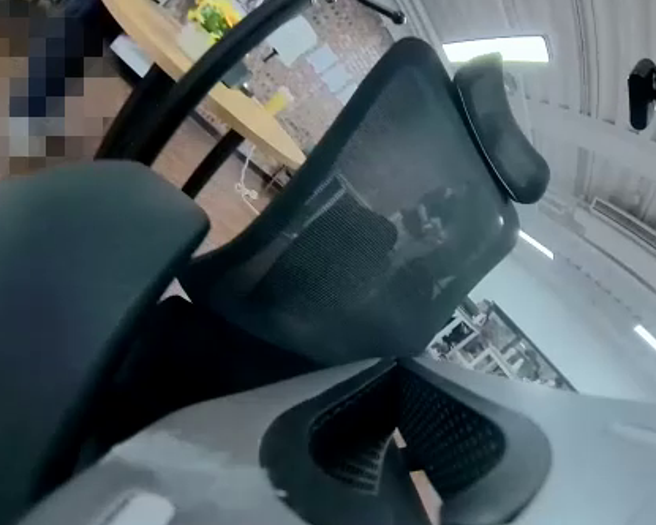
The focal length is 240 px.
range to the backrest at (x=369, y=222) (cm) = 34.8
the spot at (x=601, y=182) z distance from camera (cm) = 127.0
depth reading for the spot at (x=484, y=245) (cm) = 43.3
the spot at (x=587, y=181) camera depth (cm) = 143.0
greater camera distance (the spot at (x=269, y=215), the spot at (x=501, y=320)) = spot at (x=501, y=320)
